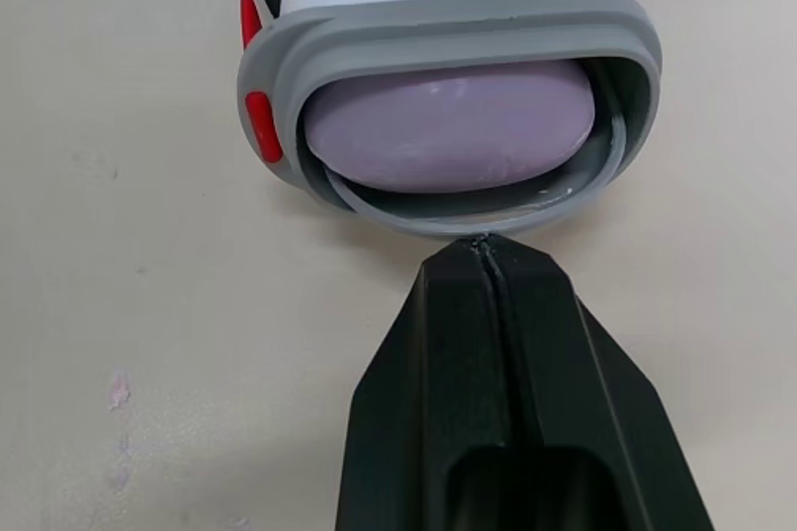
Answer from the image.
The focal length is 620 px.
Longest side of the purple soap — how long, in centimetres? No need to be exact. Spell it out.
five centimetres
Tell me how wide the purple soap is. Give it in centimetres. No need to be exact. Spell it out.
two centimetres
